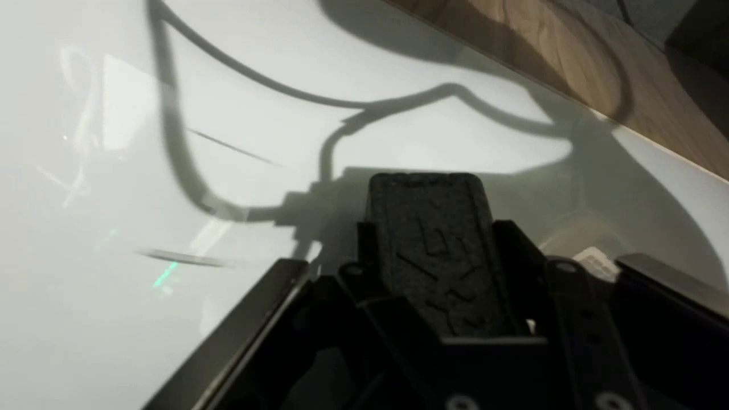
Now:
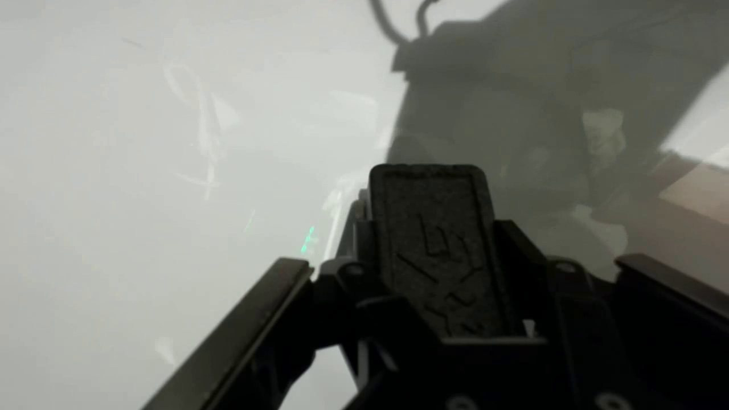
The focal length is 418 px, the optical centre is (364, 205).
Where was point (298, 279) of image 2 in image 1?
on the gripper
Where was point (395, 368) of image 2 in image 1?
on the gripper
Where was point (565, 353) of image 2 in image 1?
on the gripper
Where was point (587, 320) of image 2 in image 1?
on the gripper
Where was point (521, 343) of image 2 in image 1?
on the gripper
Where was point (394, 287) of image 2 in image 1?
on the gripper
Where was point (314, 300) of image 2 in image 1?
on the gripper
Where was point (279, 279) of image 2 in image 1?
on the gripper
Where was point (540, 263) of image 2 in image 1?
on the gripper
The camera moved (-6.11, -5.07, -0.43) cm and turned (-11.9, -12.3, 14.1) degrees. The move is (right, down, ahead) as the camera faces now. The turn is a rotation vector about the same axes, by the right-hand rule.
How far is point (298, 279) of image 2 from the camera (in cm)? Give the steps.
Match in image 1: it moves with the camera, so can't triangulate
Depth by eye ≈ 11.6 cm
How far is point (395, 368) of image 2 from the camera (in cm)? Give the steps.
Match in image 1: it moves with the camera, so can't triangulate
Depth by eye ≈ 8.1 cm
